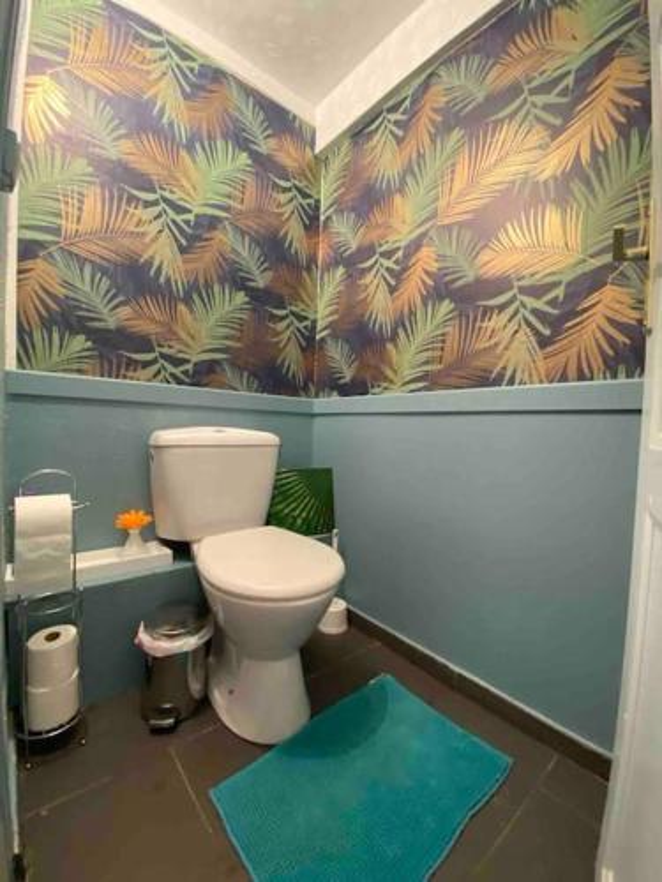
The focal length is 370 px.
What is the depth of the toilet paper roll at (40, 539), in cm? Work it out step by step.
Edge pixels: (40, 494), (43, 595)
Actual span ≈ 23.6 cm
Span in the image = √((43 - 40)² + (595 - 494)²) = 101 px
Depth = focal length · actual span / span in the image = 370 · 23.6 / 101 = 86.5 cm
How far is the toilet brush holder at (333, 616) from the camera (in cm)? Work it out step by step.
Edge pixels: (335, 597), (334, 635)
Actual span ≈ 14.2 cm
Span in the image = √((335 - 334)² + (635 - 597)²) = 38 px
Depth = focal length · actual span / span in the image = 370 · 14.2 / 38 = 138.3 cm
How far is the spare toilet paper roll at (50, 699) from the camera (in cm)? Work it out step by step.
Edge pixels: (78, 669), (29, 733)
Actual span ≈ 18.3 cm
Span in the image = √((78 - 29)² + (733 - 669)²) = 81 px
Depth = focal length · actual span / span in the image = 370 · 18.3 / 81 = 83.6 cm
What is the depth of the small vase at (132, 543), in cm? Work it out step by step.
Edge pixels: (133, 528), (133, 555)
Actual span ≈ 8.0 cm
Span in the image = 555 - 528 = 27 px
Depth = focal length · actual span / span in the image = 370 · 8.0 / 27 = 109.6 cm
